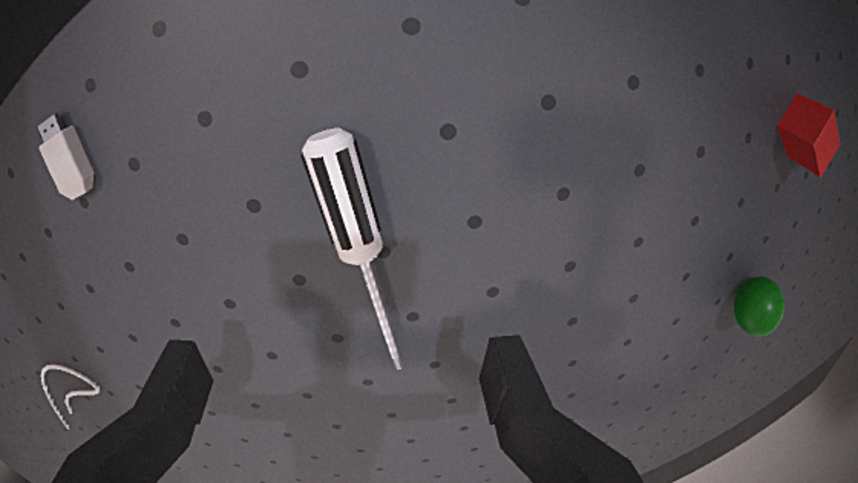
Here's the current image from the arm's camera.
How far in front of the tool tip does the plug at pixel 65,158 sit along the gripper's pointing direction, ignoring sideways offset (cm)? Approximately 4.7 centimetres.
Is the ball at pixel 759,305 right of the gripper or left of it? Easy: right.
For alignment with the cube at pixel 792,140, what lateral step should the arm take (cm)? I'd say 24.5 centimetres to the right.
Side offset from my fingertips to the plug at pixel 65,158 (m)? 0.123 metres to the left, more or less.
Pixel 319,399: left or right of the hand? That's left.
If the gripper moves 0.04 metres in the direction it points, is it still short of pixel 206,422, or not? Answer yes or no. yes
